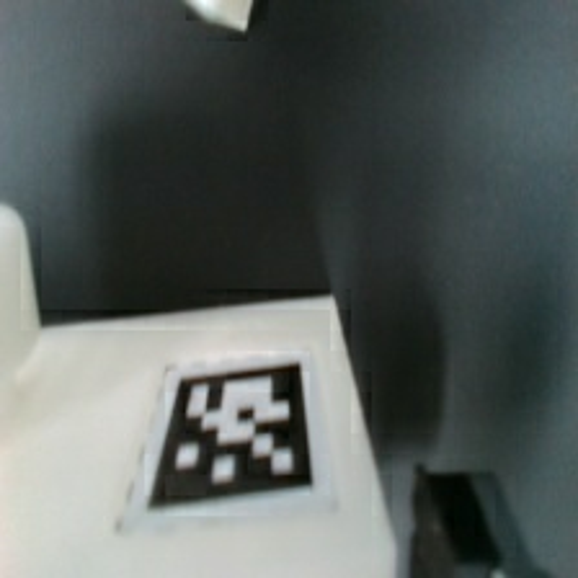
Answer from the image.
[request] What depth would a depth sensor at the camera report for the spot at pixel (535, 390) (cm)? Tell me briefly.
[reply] It's about 9.2 centimeters away.
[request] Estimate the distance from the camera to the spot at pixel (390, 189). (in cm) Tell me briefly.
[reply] Depth: 8.2 centimeters.
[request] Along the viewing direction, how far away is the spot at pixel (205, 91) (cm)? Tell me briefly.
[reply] The spot at pixel (205, 91) sits about 7.6 centimeters away.
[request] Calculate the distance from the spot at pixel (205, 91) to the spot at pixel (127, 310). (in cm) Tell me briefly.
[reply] Roughly 2.9 centimeters in a straight line.
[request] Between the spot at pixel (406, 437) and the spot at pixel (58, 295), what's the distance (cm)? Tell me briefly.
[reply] Estimated: 7.5 centimeters.
